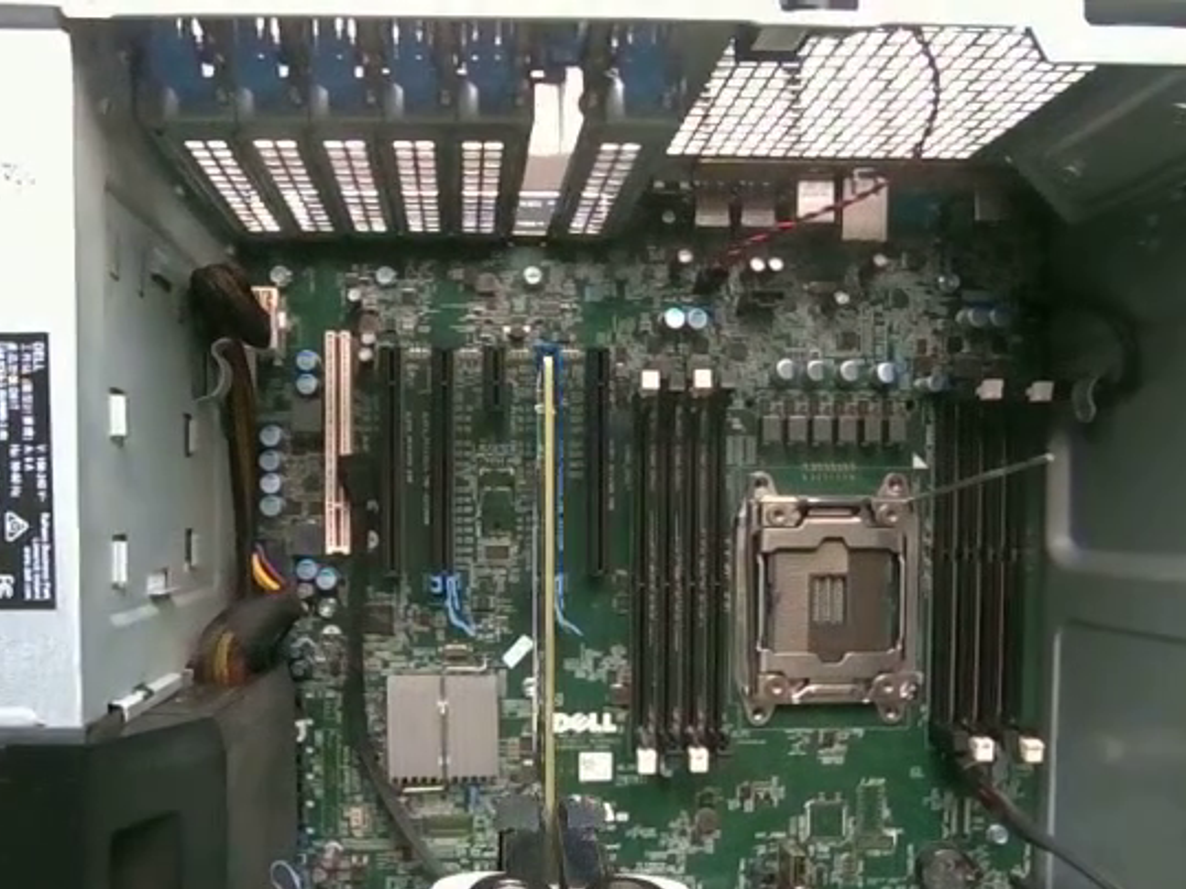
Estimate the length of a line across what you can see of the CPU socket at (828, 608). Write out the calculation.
Actual size ≈ 8.4 cm
Endpoints: (827, 497), (830, 704)
Size in the image = √((830 - 827)² + (704 - 497)²) = 207 px
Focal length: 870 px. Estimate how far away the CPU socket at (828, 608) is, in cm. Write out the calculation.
Distance = focal length × actual size / size in the image = 870 × 8.4 / 207 = 35.3 cm
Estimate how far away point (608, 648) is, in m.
0.353
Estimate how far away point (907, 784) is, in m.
0.358
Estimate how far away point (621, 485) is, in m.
0.351
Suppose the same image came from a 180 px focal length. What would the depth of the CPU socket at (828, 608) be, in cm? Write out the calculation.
Distance = focal length × actual size / size in the image = 180 × 8.4 / 207 = 7.3 cm
